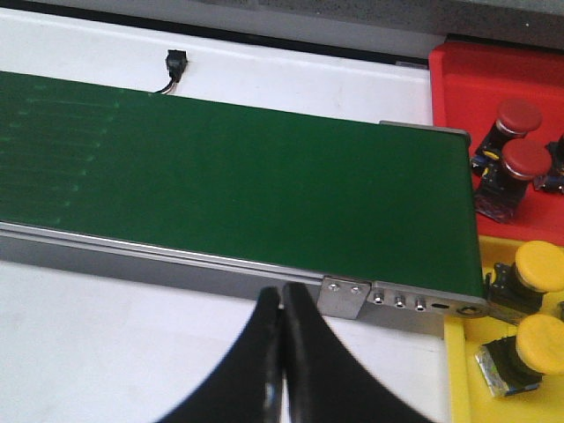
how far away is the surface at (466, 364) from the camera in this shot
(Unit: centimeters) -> The surface at (466, 364) sits about 33cm away.
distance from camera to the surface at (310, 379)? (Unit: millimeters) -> Somewhere near 71mm.
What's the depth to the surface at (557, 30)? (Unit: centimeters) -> That's 45cm.
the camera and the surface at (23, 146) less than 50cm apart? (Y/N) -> Y
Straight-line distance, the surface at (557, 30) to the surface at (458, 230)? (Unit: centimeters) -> approx 28cm
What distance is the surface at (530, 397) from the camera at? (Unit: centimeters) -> The surface at (530, 397) sits about 32cm away.
